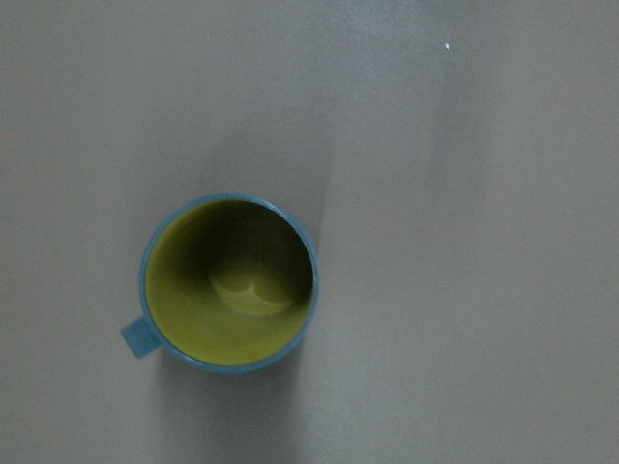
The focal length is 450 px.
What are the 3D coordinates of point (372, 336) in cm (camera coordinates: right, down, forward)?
(4.2, 7.2, 30.1)

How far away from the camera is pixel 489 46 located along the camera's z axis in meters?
0.294

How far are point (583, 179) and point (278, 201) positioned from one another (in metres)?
0.202

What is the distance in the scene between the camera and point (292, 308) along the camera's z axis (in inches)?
11.53

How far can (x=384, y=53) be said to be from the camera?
0.971 feet

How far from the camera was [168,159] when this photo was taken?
11.89 inches

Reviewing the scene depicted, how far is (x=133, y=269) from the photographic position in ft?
1.001

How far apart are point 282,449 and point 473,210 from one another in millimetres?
206

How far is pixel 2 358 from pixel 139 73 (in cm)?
21.8

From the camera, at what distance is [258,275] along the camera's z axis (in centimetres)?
30.2

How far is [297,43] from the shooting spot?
29.8 centimetres

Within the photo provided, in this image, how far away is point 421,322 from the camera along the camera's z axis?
300 mm

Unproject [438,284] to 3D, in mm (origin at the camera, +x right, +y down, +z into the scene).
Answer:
(86, 36, 299)

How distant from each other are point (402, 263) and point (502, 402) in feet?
0.378

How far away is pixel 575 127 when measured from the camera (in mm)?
293

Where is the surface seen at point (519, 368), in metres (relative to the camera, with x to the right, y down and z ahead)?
(0.140, 0.093, 0.299)

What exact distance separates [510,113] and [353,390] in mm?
212

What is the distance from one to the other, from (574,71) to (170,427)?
0.361 meters
